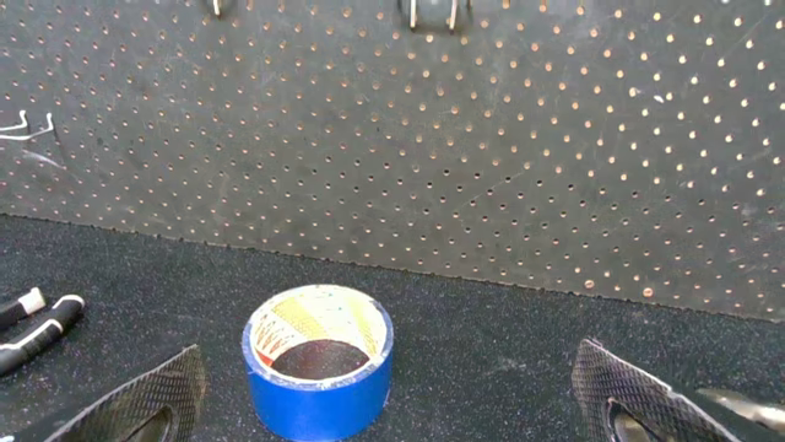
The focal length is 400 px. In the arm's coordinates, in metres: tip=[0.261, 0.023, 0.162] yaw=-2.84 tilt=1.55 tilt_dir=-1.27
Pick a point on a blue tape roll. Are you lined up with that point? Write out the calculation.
Blue tape roll: at (309, 410)
Where the gripper would land if lowered vertically: below the image
Gap right in the image ≈ -0.038 m
Gap up in the image ≈ 0.066 m
Image right, in the arm's axes = (cos(yaw), sin(yaw)) = (cos(-2.84), sin(-2.84)) = (-0.955, -0.297)
Image up, in the arm's axes = (-sin(yaw), cos(yaw)) = (0.297, -0.955)
Move = gap right · image right + gap up · image up = -0.038 · (-0.955, -0.297) + 0.066 · (0.297, -0.955) = (0.056, -0.052) m
Goal = tip + move = (0.261, 0.023) + (0.056, -0.052) = (0.317, -0.029) m
Length of the move = √(0.056² + (-0.052)²) = 0.076 m
Lined up (within 0.02 m)? 0.076 ≥ 0.02, so no
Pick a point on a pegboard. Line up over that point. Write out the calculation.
Pegboard: at (535, 149)
Where the gripper would land if lowered vertically: below the image
Gap right in the image ≈ 0.113 m
Gap up in the image ≈ 0.242 m
Image right, in the arm's axes = (cos(yaw), sin(yaw)) = (cos(-2.84), sin(-2.84)) = (-0.955, -0.297)
Image up, in the arm's axes = (-sin(yaw), cos(yaw)) = (0.297, -0.955)
Move = gap right · image right + gap up · image up = 0.113 · (-0.955, -0.297) + 0.242 · (0.297, -0.955) = (-0.036, -0.265) m
Goal = tip + move = (0.261, 0.023) + (-0.036, -0.265) = (0.225, -0.242) m
Length of the move = √((-0.036)² + (-0.265)²) = 0.267 m
Lined up already (within 0.02 m)? 0.267 ≥ 0.02, so no
